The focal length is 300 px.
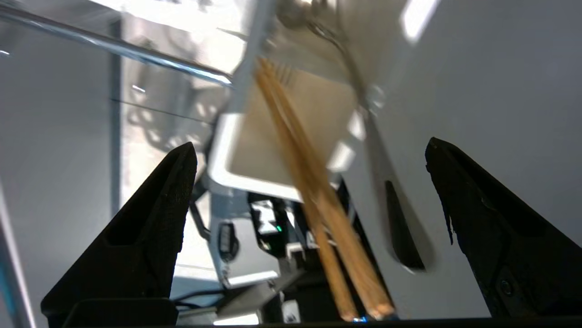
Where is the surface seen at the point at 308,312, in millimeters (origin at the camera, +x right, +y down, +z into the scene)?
(24, 177, 360)

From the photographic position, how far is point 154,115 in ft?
2.630

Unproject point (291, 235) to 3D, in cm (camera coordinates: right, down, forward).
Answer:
(0.6, 17.0, 74.2)

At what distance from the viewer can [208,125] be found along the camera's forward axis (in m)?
0.828

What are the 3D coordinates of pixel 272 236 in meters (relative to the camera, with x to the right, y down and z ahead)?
(-0.043, 0.173, 0.741)

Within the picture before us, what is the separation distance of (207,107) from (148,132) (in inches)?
7.45

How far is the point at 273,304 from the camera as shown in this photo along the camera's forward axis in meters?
0.373

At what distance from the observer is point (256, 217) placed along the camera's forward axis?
701mm

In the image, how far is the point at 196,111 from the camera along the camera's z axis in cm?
80.3

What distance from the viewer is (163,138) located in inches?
33.17

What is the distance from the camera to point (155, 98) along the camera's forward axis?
2.548ft

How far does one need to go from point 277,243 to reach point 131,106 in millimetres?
530

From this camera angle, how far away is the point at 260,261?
2.554 ft

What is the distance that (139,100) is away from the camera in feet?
2.555
